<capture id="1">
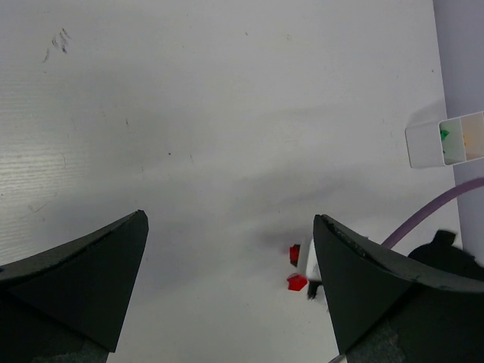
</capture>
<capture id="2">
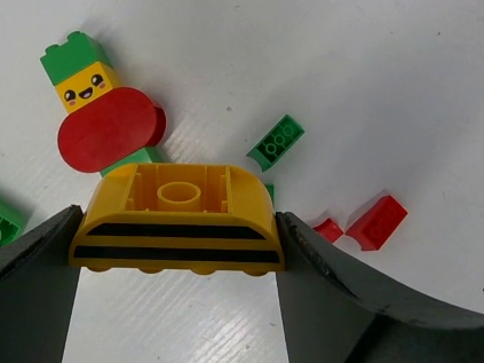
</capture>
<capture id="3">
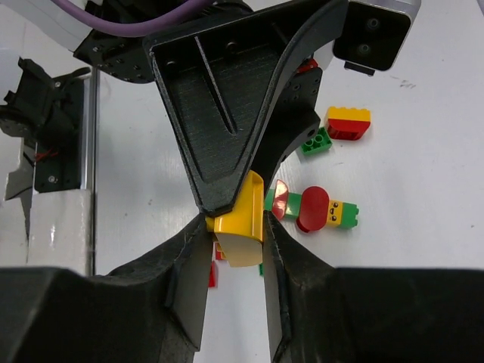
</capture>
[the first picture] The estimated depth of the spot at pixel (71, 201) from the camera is 31.2 centimeters.
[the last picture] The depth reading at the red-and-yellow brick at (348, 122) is 44.6 centimeters.
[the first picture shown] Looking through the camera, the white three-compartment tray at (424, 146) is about 63.2 centimeters away.
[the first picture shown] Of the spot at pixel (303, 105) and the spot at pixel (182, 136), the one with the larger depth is the spot at pixel (303, 105).
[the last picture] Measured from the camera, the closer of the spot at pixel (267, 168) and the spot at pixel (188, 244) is the spot at pixel (188, 244).
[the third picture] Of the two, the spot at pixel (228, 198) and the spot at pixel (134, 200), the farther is the spot at pixel (134, 200).
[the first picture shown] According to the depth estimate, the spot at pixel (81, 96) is 32.0 centimeters from the camera.
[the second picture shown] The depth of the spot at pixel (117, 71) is 28.4 centimeters.
